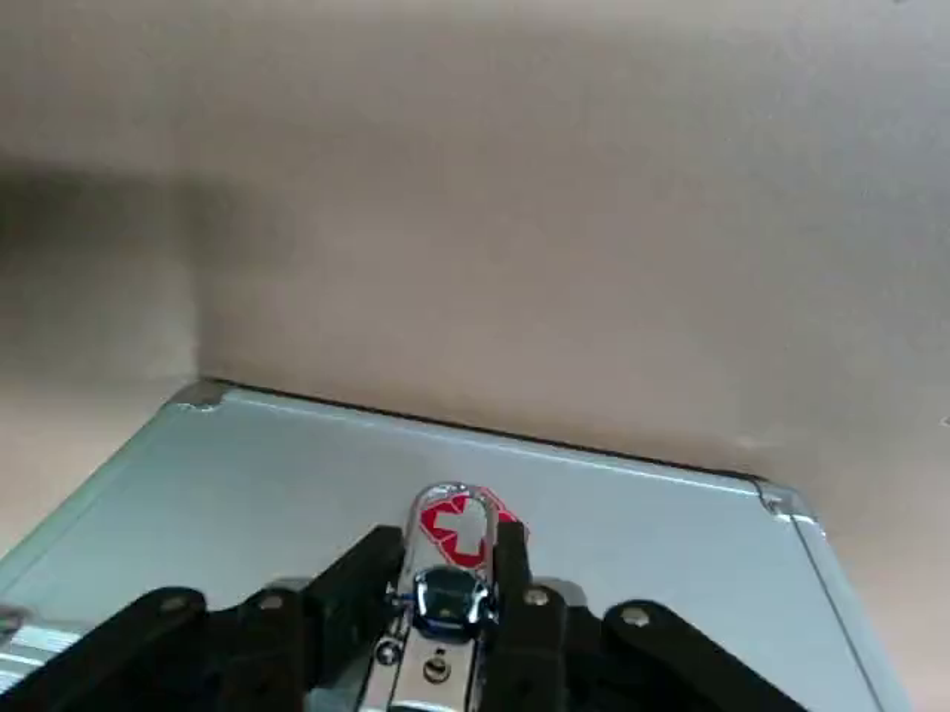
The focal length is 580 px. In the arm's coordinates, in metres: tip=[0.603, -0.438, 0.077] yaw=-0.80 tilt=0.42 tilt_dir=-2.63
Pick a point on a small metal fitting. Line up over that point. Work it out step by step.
Small metal fitting: at (447, 571)
Where the gripper would land: (447, 550)
Offset right in the picture ≈ 0.003 m
Offset up in the picture ≈ 0.009 m (measured in the arm's xy plane; from this camera angle, the point appears below the landing spot)
Picture right, in the arm's axes = (cos(yaw), sin(yaw)) = (cos(-0.80), sin(-0.80)) = (0.697, -0.717)
Picture up, in the arm's axes = (-sin(yaw), cos(yaw)) = (0.717, 0.697)
Move = offset right · picture right + offset up · picture up = 0.003 · (0.697, -0.717) + 0.009 · (0.717, 0.697) = (0.009, 0.004) m
Goal = tip + move = (0.603, -0.438) + (0.009, 0.004) = (0.612, -0.434) m
Distance to move = √(0.009² + 0.004²) = 0.010 m
Lined up before moving (within 0.02 m)? 0.010 < 0.02, so yes
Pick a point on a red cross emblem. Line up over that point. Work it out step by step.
Red cross emblem: at (456, 527)
Where the gripper would land: (447, 550)
Offset right in the picture ≈ -0.001 m
Offset up in the picture ≈ -0.006 m (measured in the arm's xy plane; from this camera angle, the point appears above the landing spot)
Picture right, in the arm's axes = (cos(yaw), sin(yaw)) = (cos(-0.80), sin(-0.80)) = (0.697, -0.717)
Picture up, in the arm's axes = (-sin(yaw), cos(yaw)) = (0.717, 0.697)
Move = offset right · picture right + offset up · picture up = -0.001 · (0.697, -0.717) + (-0.006) · (0.717, 0.697) = (-0.005, -0.003) m
Goal = tip + move = (0.603, -0.438) + (-0.005, -0.003) = (0.598, -0.441) m
Distance to move = √((-0.005)² + (-0.003)²) = 0.006 m
Lined up before moving (within 0.02 m)? 0.006 < 0.02, so yes
